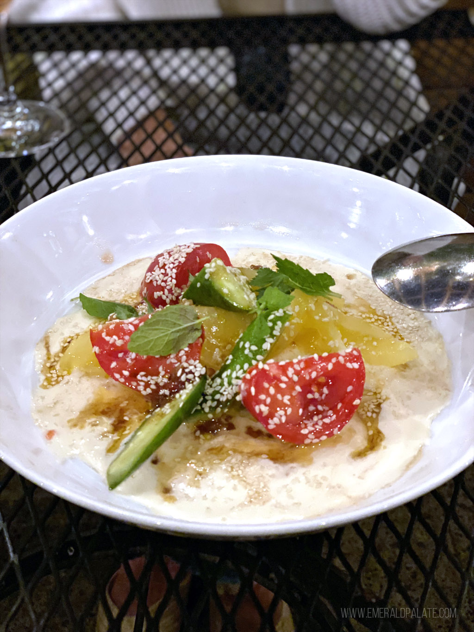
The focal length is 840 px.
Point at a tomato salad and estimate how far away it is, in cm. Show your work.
Location: (247, 365)
Endpoints: (91, 329), (364, 377)
Apparent size = sqrt((364 - 91)^2 + (377 - 329)^2) = 277 px
Physical size: about 12.1 cm
Depth = focal length * physical size / apparent size = 840 * 12.1 / 277 = 36.7 cm
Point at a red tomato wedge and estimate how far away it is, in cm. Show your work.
Location: (306, 394)
Endpoints: (245, 407), (363, 384)
Apparent size = sqrt((363 - 245)^2 + (407 - 384)^2) = 120 px
Physical size: about 5.0 cm
Depth = focal length * physical size / apparent size = 840 * 5.0 / 120 = 35.0 cm
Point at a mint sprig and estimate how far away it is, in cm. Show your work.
Location: (292, 280)
Endpoints: (255, 275), (333, 284)
Apparent size = sqrt((333 - 255)^2 + (284 - 275)^2) = 79 px
Physical size: about 3.6 cm
Depth = focal length * physical size / apparent size = 840 * 3.6 / 79 = 38.3 cm
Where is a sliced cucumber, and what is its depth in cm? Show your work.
Location: (153, 432)
Endpoints: (107, 481), (205, 378)
Apparent size = sqrt((205 - 107)^2 + (481 - 378)^2) = 142 px
Physical size: about 5.9 cm
Depth = focal length * physical size / apparent size = 840 * 5.9 / 142 = 34.9 cm
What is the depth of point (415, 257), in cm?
40.7
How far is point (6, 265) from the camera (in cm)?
41.3
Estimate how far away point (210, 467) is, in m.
0.354
